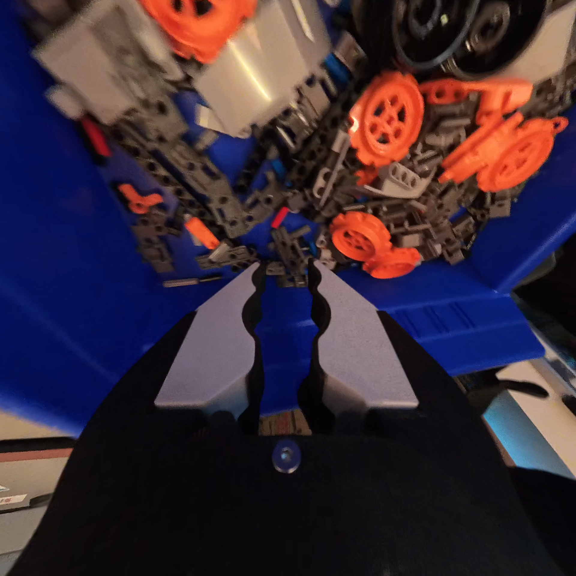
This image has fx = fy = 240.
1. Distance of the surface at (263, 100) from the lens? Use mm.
About 98 mm
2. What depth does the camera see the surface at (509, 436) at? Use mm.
About 1212 mm
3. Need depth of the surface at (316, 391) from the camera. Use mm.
About 73 mm
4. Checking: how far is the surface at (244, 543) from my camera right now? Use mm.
About 39 mm
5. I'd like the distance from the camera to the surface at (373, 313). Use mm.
About 93 mm
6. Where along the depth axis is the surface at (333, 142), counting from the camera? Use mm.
About 115 mm
